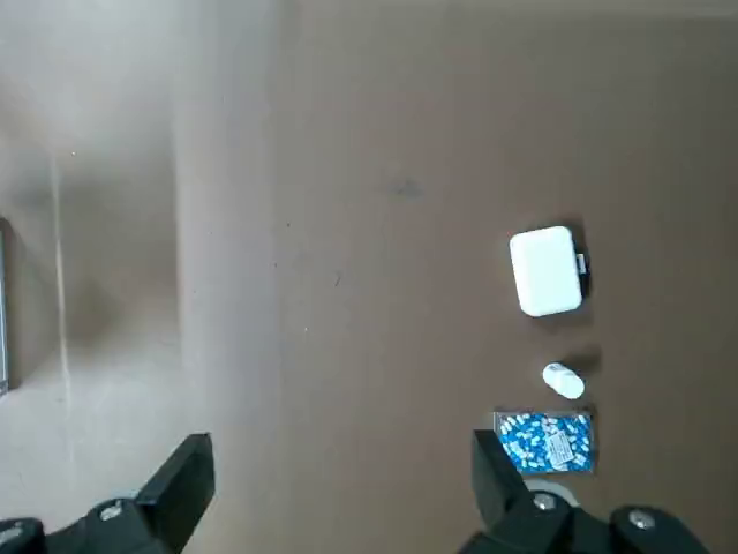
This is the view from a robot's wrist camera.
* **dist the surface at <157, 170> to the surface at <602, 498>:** 74.9 cm
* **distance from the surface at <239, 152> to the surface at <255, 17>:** 17.4 cm
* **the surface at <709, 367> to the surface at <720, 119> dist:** 32.8 cm
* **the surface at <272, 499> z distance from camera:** 61.5 cm
